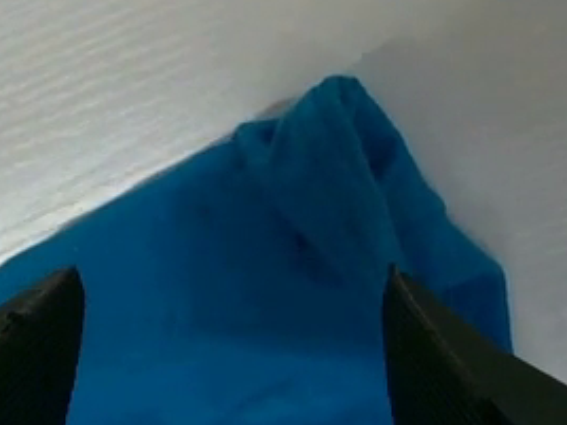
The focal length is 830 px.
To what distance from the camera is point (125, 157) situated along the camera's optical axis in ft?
0.638

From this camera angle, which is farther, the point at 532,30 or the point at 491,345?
the point at 532,30

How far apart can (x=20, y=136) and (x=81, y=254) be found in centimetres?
3.3

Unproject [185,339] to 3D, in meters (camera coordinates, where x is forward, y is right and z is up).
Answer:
(0.194, -0.023, -0.029)

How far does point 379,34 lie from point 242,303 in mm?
67

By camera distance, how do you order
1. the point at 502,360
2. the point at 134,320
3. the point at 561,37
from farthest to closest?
the point at 134,320, the point at 561,37, the point at 502,360

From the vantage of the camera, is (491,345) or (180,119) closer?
(491,345)

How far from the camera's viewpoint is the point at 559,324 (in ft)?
0.611

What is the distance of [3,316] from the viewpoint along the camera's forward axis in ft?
0.386

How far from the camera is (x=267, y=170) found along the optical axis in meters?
0.178

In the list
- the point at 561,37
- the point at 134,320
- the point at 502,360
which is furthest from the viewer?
the point at 134,320

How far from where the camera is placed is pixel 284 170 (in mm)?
177

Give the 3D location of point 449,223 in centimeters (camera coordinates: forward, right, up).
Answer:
(18.3, 3.6, -0.2)

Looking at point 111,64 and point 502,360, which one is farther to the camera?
point 111,64

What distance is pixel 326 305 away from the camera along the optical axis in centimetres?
18.6

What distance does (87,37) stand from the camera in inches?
7.49

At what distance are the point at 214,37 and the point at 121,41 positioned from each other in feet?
0.072

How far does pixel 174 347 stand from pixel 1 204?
2.20 inches

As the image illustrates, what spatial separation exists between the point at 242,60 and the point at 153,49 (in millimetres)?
21

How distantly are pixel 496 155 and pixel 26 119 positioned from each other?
0.109 meters

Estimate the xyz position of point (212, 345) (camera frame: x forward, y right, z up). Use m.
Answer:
(0.194, -0.017, -0.031)

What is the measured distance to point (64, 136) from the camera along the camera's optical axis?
0.643 feet

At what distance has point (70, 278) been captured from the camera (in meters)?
0.141
